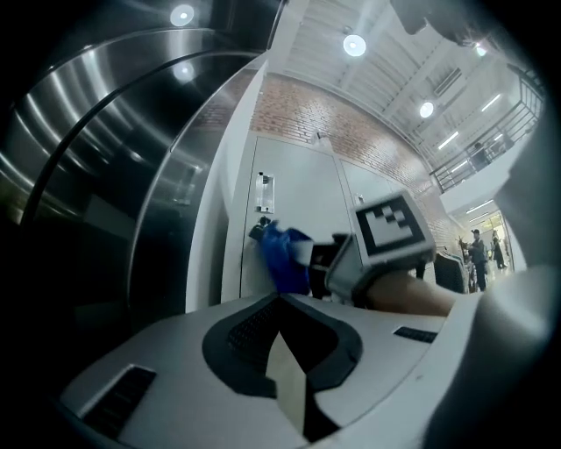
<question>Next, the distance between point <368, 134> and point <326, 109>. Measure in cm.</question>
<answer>82.7</answer>
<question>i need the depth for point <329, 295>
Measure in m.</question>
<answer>0.142</answer>
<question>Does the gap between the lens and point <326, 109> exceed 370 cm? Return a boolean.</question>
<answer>False</answer>
